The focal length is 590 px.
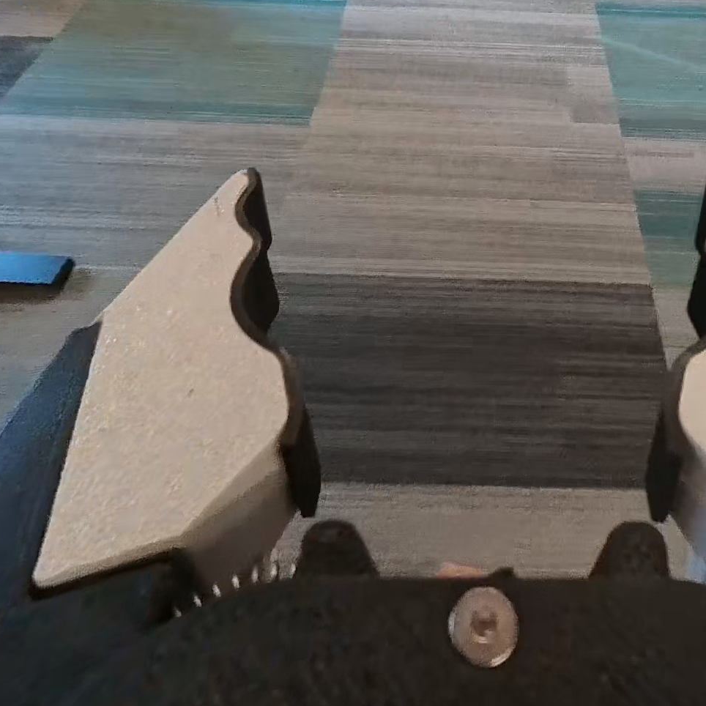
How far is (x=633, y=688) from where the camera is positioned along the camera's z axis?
5.0 centimetres

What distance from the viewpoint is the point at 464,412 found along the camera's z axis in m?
1.209

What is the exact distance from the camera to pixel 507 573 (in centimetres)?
106.9

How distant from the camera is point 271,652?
0.058 metres

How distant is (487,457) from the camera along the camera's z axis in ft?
3.811

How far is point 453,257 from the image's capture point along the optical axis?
54.55 inches

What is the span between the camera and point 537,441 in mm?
1158

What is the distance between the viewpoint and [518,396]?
120.5 cm

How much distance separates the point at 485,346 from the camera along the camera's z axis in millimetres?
1268
